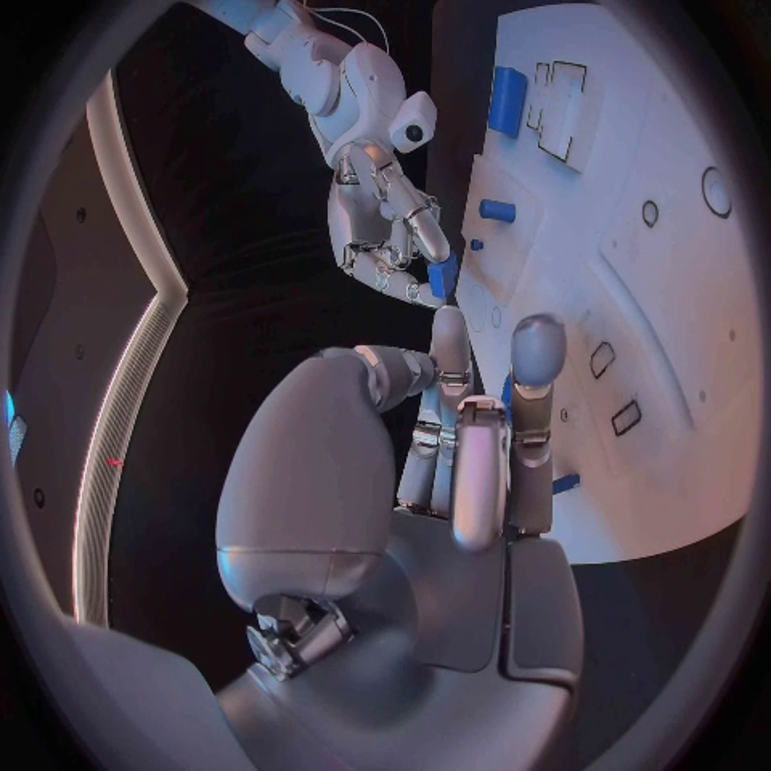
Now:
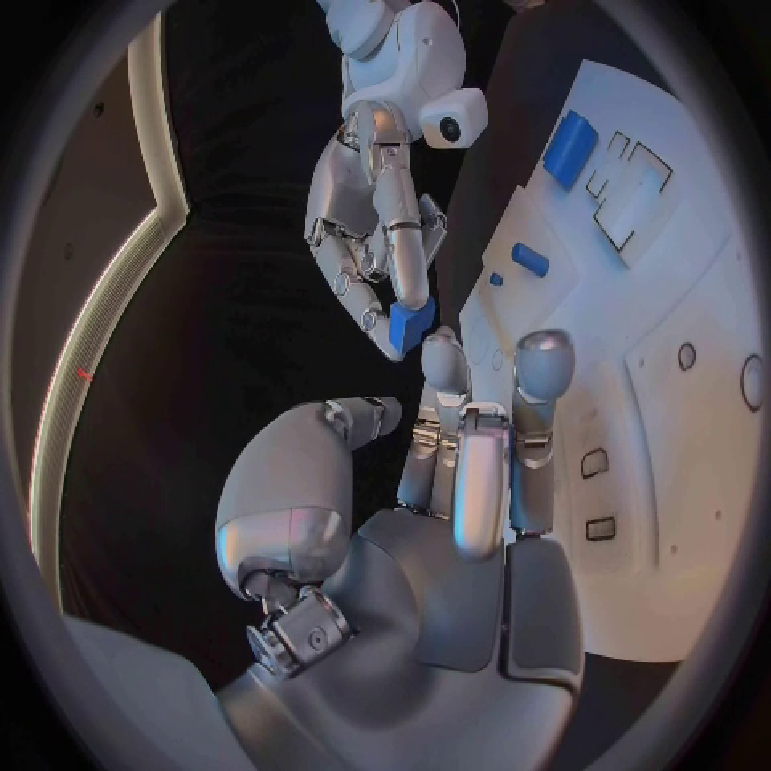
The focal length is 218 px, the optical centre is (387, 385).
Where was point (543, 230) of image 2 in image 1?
[504, 181]
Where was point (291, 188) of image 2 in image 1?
[278, 240]
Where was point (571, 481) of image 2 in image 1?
[585, 388]
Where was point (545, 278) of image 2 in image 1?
[516, 221]
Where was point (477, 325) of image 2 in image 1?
[472, 294]
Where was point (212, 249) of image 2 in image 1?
[217, 319]
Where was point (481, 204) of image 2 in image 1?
[451, 187]
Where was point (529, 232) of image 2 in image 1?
[493, 189]
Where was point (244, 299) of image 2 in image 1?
[257, 354]
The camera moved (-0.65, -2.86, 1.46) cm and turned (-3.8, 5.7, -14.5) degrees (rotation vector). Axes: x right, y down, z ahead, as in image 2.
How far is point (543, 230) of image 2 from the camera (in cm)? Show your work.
Match in image 1: (504, 181)
Lens distortion: too large to triangulate
Estimated depth ≈ 16.5 cm
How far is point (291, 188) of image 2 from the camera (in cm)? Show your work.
Match in image 1: (278, 240)
Lens distortion: too large to triangulate
Estimated depth ≈ 94.2 cm
